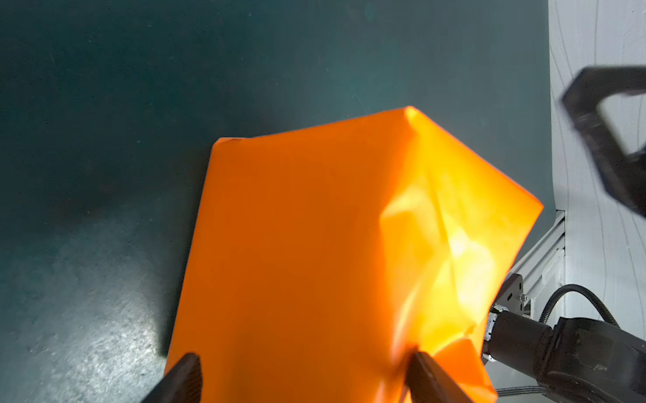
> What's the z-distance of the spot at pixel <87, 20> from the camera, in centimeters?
~13.5 cm
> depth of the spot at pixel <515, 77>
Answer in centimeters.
~41.2 cm
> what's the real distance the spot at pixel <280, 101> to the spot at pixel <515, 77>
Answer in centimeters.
~36.6 cm
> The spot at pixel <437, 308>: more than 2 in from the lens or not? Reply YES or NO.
YES
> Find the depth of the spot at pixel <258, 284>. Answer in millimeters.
~117 mm
